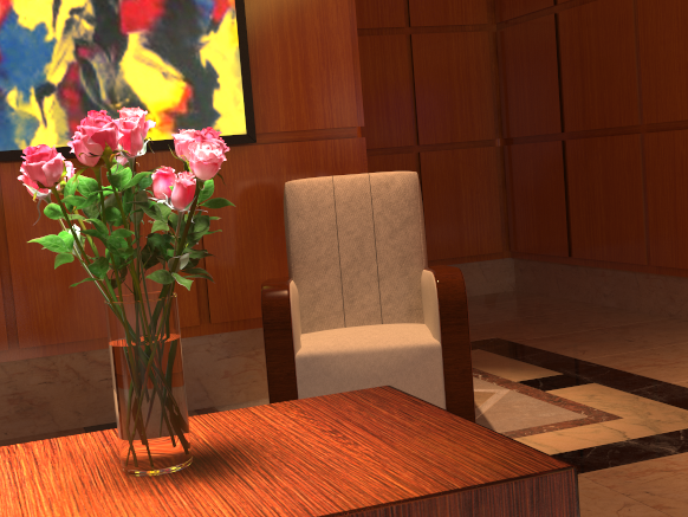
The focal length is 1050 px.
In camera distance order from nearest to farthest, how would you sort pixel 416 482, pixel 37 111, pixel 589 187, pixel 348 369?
pixel 416 482 < pixel 348 369 < pixel 37 111 < pixel 589 187

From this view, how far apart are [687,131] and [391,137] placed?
215 cm

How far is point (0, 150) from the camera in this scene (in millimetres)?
4114

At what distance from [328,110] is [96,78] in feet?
3.36

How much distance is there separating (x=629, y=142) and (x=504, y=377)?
6.67 feet

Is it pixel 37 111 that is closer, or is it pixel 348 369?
pixel 348 369

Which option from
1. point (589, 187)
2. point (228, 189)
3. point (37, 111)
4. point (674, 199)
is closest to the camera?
point (37, 111)

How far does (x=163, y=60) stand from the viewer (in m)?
4.32

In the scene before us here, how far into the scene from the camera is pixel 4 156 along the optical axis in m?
4.11

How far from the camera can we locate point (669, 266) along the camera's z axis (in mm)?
5844

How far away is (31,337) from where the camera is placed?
14.0 feet

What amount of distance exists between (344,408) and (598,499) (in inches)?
49.3

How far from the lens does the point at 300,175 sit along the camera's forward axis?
15.2 feet

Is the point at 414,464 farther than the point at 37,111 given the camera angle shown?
No

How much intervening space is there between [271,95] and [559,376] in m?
1.77

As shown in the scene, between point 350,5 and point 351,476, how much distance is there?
340 centimetres

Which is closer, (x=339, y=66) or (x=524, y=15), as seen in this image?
(x=339, y=66)

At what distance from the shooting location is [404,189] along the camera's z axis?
164 inches

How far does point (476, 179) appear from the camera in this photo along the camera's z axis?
737 cm

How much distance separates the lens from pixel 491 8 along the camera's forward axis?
7.36m

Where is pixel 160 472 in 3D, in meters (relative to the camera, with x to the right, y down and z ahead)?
(-0.30, 0.35, 1.69)

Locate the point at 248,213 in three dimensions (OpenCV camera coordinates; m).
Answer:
(-0.41, -0.20, 4.55)

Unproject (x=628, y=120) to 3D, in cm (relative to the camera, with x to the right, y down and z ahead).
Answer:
(163, -79, 605)
